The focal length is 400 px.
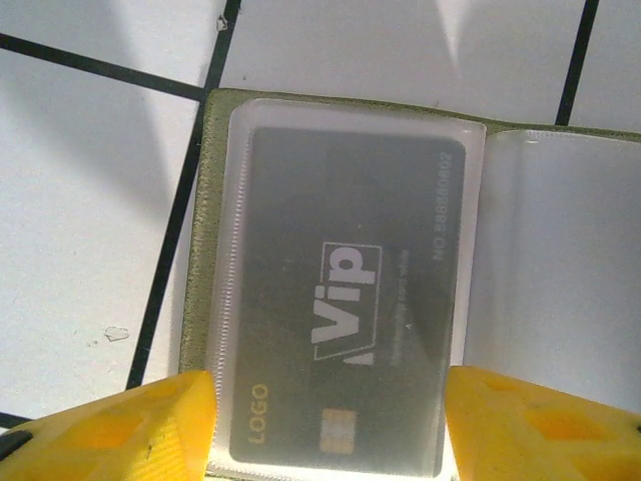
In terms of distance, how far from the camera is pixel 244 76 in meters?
0.110

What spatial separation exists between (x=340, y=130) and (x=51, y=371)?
0.334 ft

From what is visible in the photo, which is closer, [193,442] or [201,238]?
[193,442]

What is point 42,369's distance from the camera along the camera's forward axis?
0.351ft

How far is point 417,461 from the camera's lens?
103mm

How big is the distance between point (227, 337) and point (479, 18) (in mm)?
113

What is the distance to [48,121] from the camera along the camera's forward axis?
0.351 ft

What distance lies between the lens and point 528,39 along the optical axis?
113mm

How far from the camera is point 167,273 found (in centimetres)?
10.9

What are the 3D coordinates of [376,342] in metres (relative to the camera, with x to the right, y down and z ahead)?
(0.014, 0.025, 0.101)

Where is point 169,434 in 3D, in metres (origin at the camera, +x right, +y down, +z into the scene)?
(-0.027, 0.033, 0.069)

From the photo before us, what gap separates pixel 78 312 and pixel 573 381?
0.139m

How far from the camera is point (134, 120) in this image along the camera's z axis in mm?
108

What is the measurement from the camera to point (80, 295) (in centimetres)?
10.8

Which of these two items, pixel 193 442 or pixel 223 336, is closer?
pixel 193 442

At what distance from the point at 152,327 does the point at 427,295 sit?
0.075 metres
